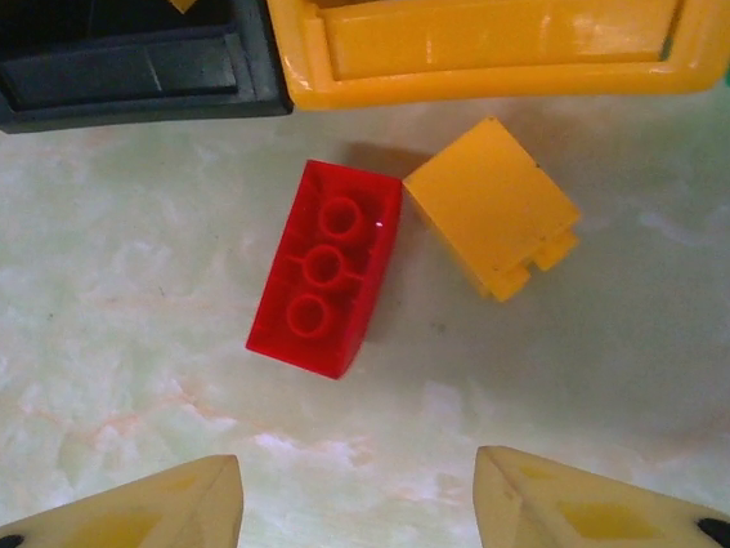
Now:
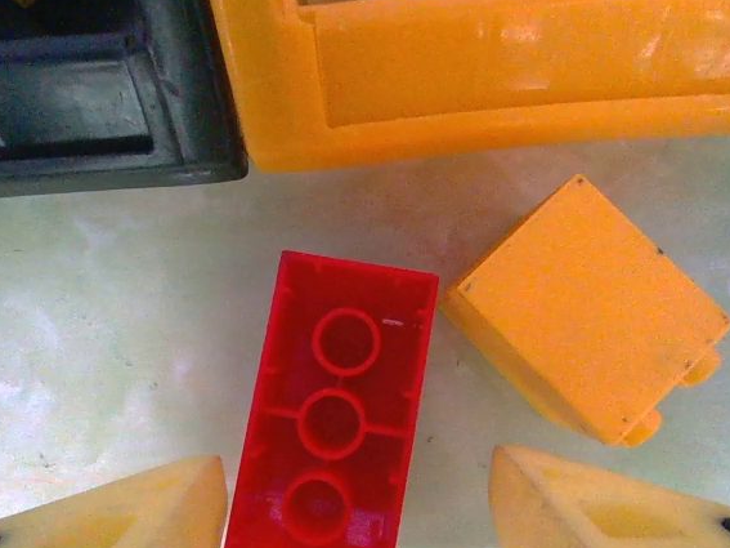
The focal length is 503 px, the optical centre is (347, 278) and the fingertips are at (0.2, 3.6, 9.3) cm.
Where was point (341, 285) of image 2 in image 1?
[340, 182]
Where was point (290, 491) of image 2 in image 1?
[294, 303]
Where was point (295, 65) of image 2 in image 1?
[313, 44]
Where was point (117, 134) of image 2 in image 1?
[220, 84]
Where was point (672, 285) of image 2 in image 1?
[542, 188]
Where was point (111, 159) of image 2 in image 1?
[216, 98]
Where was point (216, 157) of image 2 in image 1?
[272, 99]
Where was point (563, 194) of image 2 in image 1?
[479, 127]
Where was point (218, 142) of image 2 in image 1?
[273, 89]
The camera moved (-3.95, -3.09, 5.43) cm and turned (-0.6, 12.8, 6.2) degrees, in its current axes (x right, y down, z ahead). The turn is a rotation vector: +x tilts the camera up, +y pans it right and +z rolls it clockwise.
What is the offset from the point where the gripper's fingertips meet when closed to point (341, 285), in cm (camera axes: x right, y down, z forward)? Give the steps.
Same point in image 1: (340, 182)
Lens distortion: small
With the camera's turn undone = (340, 182) rotated by (0.6, -12.8, -6.2) degrees = (214, 181)
Shift in x = 214 - 341 = -127 px
Pixels from centre = 214 - 347 = -133 px
Depth = (focal length * move right - pixels from centre * move ahead) / shift = (503 * (-3.95) - (-133) * 5.43) / (-127) = (-1986.85 - (-722.19)) / (-127) = -1264.66 / (-127) = 10.0 cm
Right of the camera = (x - centre x) * depth / focal length = (341 - 347) * 10.0 / 503 = -0.1 cm
Down from the camera = (y - centre y) * depth / focal length = (285 - 278) * 10.0 / 503 = 0.1 cm
Offset = (right, down, depth) - fingertips = (-0.1, 0.1, 10.0) - (0.2, 3.6, 9.3) = (-0.3, -3.5, 0.7) cm
Is that point where the fingertips would close? no
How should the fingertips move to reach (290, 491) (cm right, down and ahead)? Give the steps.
Same point in image 1: (294, 303)
Lens distortion: small
With the camera's turn undone = (294, 303) rotated by (0.6, -12.8, -6.2) degrees = (179, 311)
Shift in y = 311 - 491 = -180 px
Pixels from centre = 311 - 278 = 33 px
Depth = (focal length * move down - pixels from centre * move ahead) / shift = (503 * (-3.09) - 33 * 5.43) / (-180) = (-1554.27 - 179.19) / (-180) = -1733.46 / (-180) = 9.6 cm
Right of the camera = (x - centre x) * depth / focal length = (290 - 347) * 9.6 / 503 = -1.1 cm
Down from the camera = (y - centre y) * depth / focal length = (491 - 278) * 9.6 / 503 = 4.1 cm
Offset = (right, down, depth) - fingertips = (-1.1, 4.1, 9.6) - (0.2, 3.6, 9.3) = (-1.3, 0.5, 0.3) cm
Is that point where the fingertips would close? yes
